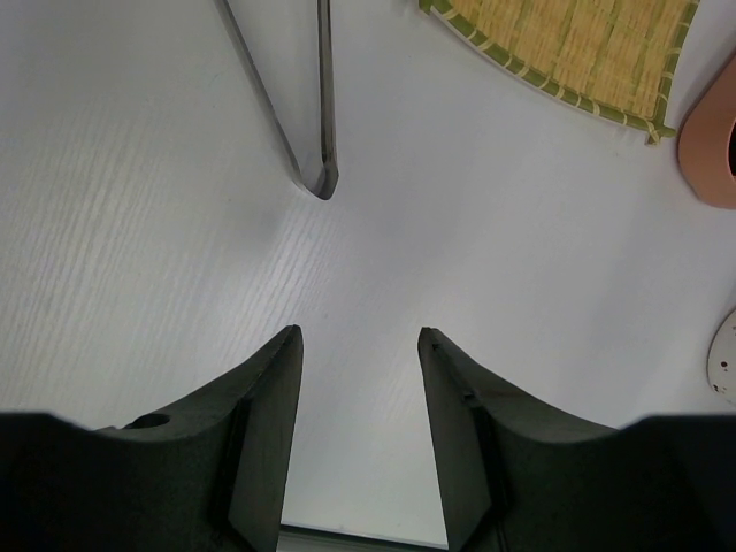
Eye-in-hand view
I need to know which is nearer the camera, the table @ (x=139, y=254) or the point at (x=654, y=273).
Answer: the table @ (x=139, y=254)
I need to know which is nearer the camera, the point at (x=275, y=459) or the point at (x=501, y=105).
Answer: the point at (x=275, y=459)
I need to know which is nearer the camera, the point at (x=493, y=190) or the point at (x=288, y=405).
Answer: the point at (x=288, y=405)
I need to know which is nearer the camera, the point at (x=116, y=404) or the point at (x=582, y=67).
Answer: the point at (x=116, y=404)
